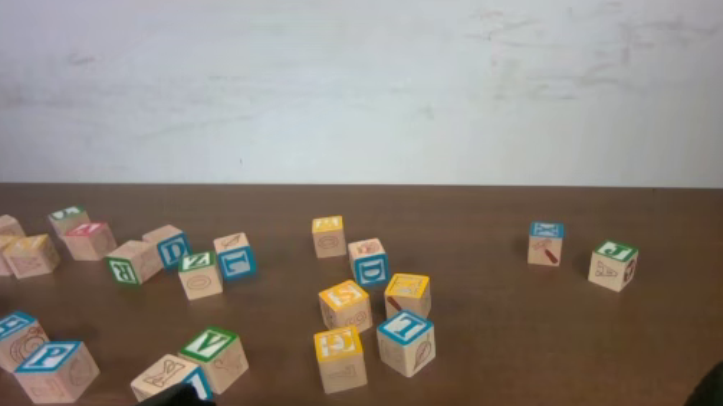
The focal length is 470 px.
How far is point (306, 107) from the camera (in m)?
0.60
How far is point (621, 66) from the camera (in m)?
0.54
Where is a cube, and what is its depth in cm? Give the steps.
Pixel: (58, 370)
Opposite edges: (39, 347), (77, 398)
Size in the image = √((77 - 39)² + (398 - 347)²) = 64 px
Real size ≈ 4.5 cm
Distance = focal length × real size / size in the image = 470 × 4.5 / 64 = 33.0 cm
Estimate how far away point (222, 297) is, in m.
0.43
